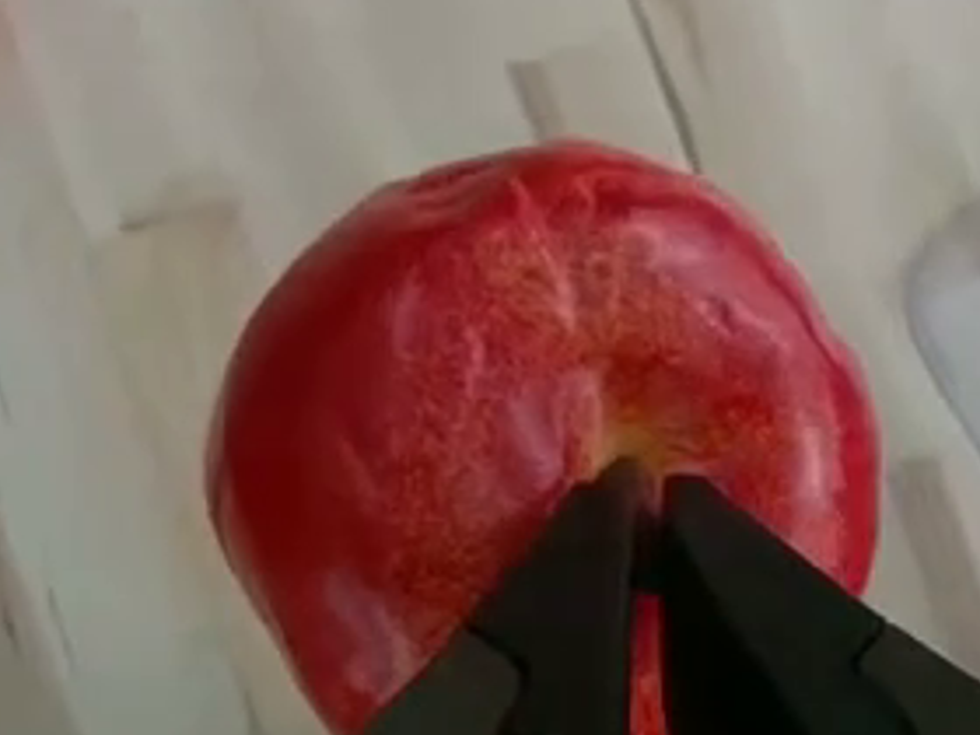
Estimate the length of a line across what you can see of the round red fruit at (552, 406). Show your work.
Real span ≈ 7.2 cm
Edge pixels: (211, 500), (832, 330)
Apparent span = √((832 − 211)² + (500 − 330)²) = 644 px
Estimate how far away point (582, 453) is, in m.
0.115
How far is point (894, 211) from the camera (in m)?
0.362
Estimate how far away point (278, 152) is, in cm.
33.4
